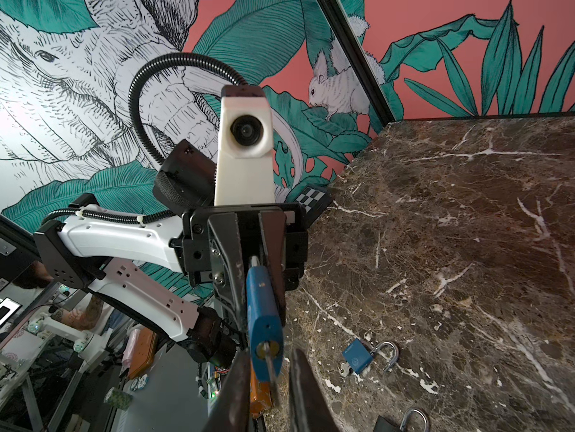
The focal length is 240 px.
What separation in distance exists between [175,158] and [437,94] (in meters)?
0.685

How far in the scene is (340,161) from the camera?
0.861 meters

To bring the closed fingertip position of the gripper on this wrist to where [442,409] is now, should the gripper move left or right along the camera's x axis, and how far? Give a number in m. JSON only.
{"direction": "right", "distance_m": 0.190}

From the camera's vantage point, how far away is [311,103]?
0.772 meters

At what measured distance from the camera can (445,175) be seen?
20.79 inches

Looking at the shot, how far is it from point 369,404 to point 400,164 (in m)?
0.507

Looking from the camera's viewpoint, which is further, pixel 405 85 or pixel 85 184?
pixel 405 85

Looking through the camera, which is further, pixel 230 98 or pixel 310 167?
pixel 310 167

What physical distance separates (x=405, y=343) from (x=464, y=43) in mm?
559

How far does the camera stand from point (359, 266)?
1.659 ft

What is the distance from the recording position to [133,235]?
305mm

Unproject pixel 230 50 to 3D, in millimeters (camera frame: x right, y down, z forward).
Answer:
(-156, -415, 654)

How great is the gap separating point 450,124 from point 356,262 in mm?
403

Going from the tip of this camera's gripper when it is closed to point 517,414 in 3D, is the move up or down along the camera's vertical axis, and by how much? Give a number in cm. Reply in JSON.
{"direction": "down", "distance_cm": 13.4}

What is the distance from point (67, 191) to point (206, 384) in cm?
59.6

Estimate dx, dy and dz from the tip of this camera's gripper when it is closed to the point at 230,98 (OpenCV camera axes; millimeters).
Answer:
(-28, -123, 60)

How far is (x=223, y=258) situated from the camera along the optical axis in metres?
0.147

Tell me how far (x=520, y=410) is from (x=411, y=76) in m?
0.682

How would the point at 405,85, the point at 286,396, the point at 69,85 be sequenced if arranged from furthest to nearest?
1. the point at 405,85
2. the point at 69,85
3. the point at 286,396

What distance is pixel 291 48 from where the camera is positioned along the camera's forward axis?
71.1 centimetres

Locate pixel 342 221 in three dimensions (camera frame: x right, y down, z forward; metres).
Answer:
(0.138, 0.015, 0.640)

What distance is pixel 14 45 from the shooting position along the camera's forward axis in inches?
19.42

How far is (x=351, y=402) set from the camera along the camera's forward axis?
0.352 m

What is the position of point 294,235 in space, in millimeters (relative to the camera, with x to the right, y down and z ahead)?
(5, 17, 211)

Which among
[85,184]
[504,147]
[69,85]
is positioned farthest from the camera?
[85,184]

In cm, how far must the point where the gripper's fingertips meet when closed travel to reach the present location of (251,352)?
0.9

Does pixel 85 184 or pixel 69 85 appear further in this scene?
pixel 85 184
